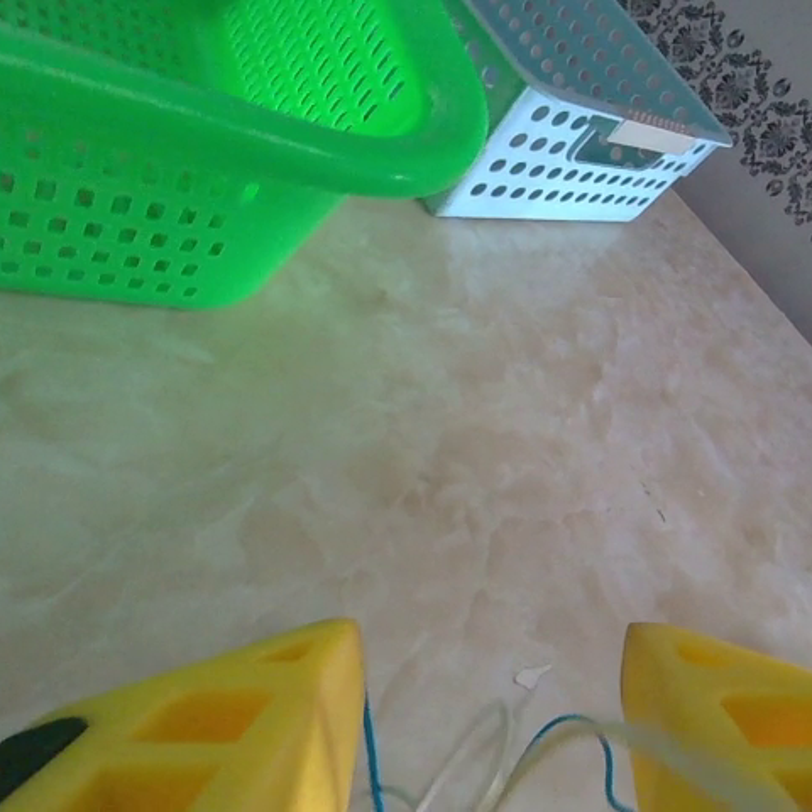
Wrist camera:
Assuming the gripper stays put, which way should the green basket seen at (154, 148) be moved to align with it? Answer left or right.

Right

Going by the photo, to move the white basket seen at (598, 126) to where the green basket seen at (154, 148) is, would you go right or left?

Left

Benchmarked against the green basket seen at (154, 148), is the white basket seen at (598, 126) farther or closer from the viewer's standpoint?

Farther

